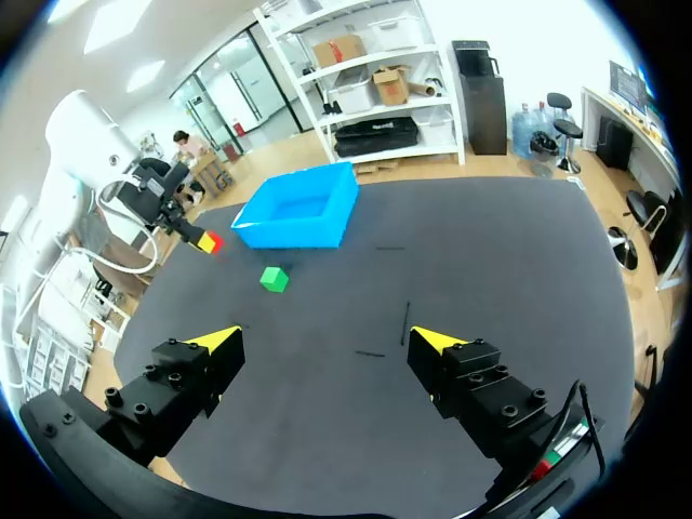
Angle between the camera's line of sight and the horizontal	47 degrees
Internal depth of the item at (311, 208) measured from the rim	7 cm
